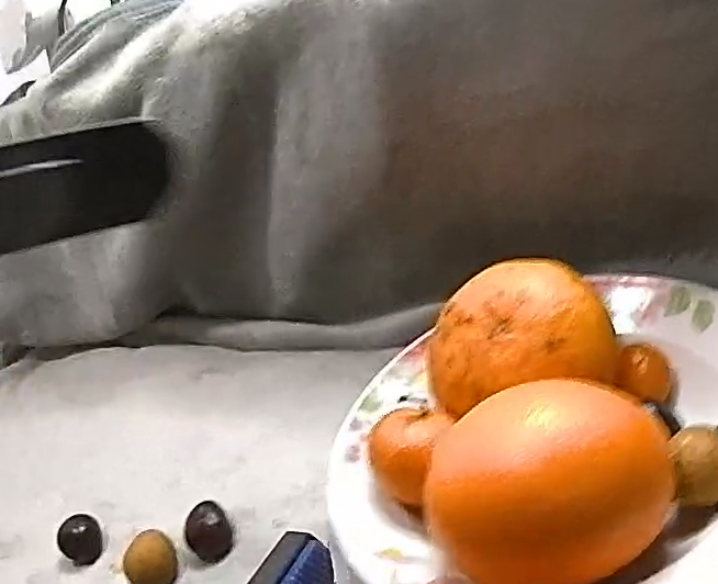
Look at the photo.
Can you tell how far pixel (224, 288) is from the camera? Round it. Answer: 0.43 metres
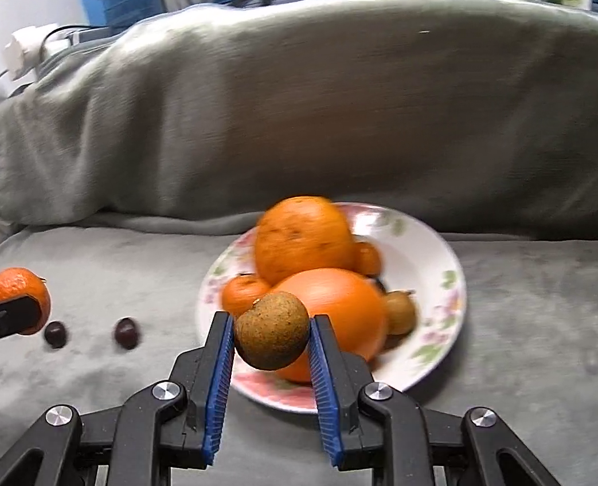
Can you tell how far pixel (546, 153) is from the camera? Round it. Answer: 0.22 metres
